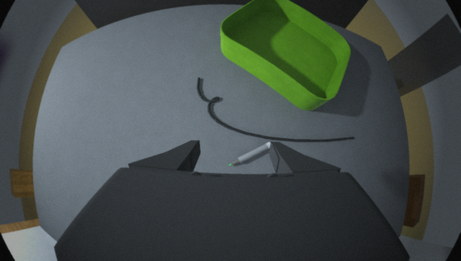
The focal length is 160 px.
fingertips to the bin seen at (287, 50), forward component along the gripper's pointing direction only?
34.1 cm
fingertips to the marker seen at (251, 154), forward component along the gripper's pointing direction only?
17.2 cm
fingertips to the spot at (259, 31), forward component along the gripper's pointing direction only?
37.1 cm
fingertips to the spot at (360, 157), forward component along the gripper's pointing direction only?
19.0 cm
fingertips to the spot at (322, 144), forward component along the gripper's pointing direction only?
20.4 cm
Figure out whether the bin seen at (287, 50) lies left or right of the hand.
right
